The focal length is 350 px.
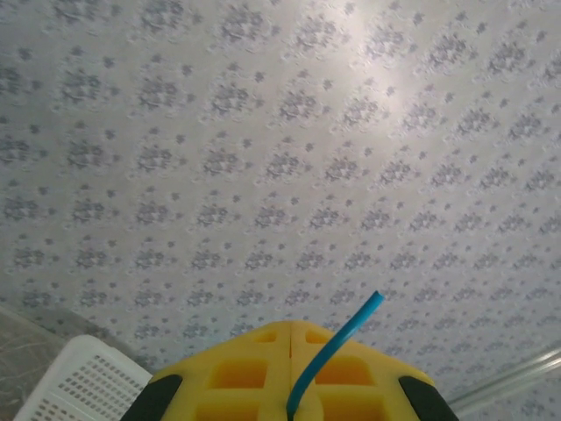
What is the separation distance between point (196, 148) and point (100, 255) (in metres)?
0.237

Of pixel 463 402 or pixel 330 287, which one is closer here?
pixel 330 287

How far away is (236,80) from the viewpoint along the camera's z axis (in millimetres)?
422

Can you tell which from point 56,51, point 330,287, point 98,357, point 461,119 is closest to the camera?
point 56,51

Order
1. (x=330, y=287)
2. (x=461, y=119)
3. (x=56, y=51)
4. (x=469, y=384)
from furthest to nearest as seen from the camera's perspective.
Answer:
1. (x=469, y=384)
2. (x=330, y=287)
3. (x=461, y=119)
4. (x=56, y=51)

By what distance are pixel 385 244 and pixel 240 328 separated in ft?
1.032

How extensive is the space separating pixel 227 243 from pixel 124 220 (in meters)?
0.155

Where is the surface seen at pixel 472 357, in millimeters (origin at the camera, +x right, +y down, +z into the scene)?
(453, 354, 824)

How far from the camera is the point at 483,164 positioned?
0.536m

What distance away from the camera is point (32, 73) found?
388 mm

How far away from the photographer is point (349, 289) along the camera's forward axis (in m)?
0.642

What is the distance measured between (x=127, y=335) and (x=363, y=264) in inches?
17.70

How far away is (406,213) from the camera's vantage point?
0.567 meters

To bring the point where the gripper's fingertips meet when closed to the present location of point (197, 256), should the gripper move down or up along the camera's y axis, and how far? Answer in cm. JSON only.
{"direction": "down", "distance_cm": 3.8}

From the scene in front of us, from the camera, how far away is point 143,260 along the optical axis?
21.46 inches

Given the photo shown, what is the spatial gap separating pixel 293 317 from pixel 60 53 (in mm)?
544

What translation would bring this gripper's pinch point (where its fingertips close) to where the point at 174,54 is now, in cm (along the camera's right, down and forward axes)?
(-12.9, -21.7, 30.6)

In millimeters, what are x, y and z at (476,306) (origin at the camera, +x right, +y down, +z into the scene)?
(406, 202, 723)

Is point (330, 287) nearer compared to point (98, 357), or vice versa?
point (98, 357)

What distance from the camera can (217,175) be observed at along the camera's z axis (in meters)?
0.486

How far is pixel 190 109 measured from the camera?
0.433m

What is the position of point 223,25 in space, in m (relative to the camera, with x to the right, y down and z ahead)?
(-0.069, -0.211, 0.389)

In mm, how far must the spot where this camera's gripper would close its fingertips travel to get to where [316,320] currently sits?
612

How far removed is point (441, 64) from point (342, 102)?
0.137 metres

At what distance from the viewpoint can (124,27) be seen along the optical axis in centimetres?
37.7

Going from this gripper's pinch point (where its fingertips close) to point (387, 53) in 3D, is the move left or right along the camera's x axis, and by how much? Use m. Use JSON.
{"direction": "right", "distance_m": 0.128}
